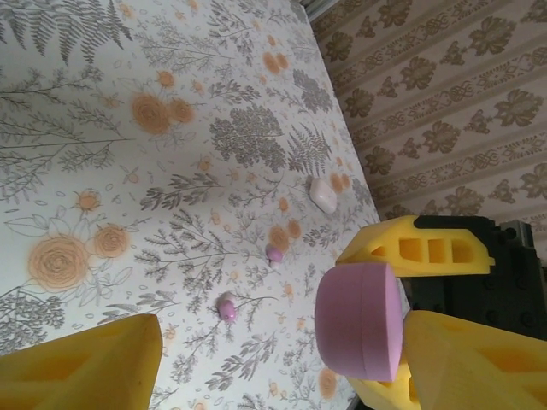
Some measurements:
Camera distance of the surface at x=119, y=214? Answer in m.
0.294 m.

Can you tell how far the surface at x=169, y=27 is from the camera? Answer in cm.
40.3 cm.

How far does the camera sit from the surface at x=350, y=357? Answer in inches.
4.5 in.

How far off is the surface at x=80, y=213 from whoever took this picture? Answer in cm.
27.0 cm.

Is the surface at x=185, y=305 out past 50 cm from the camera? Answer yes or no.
No.

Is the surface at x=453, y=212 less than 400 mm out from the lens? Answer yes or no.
No.

